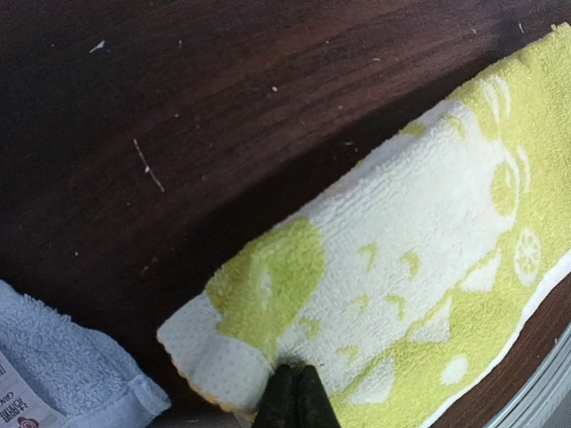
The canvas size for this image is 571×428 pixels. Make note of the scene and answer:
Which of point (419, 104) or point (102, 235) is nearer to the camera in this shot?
point (102, 235)

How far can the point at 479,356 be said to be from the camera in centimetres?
10.7

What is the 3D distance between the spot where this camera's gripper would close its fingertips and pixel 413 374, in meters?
0.045

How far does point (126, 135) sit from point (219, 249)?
0.045m

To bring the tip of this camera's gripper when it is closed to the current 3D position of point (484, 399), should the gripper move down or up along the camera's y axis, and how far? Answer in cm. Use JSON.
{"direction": "down", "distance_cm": 6.4}

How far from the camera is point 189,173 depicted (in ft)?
0.275

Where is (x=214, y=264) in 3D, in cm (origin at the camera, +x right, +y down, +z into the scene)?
(-2.4, 1.3, 8.9)

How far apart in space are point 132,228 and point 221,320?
39mm

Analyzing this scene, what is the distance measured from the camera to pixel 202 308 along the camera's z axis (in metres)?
0.072

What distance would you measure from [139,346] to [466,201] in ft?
0.414

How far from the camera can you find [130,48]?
0.240 ft

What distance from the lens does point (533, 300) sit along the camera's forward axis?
4.89 inches

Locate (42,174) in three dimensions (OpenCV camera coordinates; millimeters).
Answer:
(-77, -15, 69)

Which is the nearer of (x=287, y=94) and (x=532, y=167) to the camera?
(x=287, y=94)

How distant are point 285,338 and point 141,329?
4.6 cm

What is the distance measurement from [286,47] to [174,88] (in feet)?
0.127

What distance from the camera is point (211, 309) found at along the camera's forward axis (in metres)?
0.071

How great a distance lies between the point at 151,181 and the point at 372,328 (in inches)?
3.29

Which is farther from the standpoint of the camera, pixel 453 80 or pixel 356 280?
pixel 453 80

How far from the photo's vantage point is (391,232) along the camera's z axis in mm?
90

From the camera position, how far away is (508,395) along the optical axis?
15.9cm

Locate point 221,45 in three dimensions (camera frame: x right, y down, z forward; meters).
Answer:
(-0.022, -0.056, 0.081)

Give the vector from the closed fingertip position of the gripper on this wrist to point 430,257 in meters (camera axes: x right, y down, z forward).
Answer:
(0.047, -0.041, 0.005)

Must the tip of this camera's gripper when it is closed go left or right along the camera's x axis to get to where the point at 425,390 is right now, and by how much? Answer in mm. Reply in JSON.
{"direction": "right", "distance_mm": 52}

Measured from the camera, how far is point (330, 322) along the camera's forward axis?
0.087 metres
